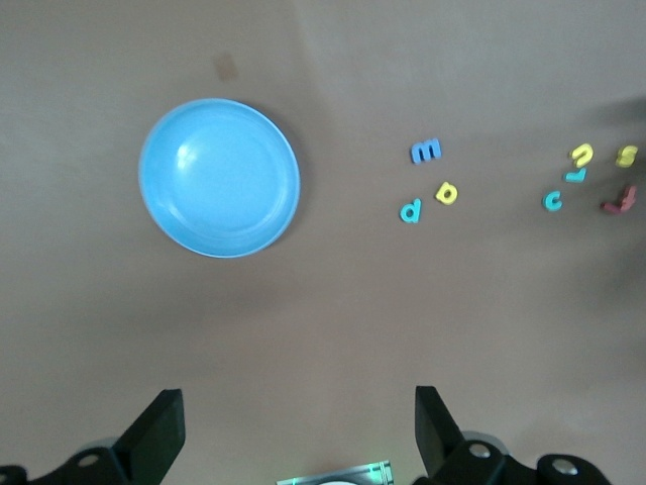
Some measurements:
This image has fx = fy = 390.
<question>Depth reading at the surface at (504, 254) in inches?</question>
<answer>21.8</answer>
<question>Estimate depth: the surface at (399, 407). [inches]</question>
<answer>24.4</answer>
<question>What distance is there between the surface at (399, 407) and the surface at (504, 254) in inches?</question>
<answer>11.4</answer>
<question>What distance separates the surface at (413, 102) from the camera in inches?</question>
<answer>19.4</answer>
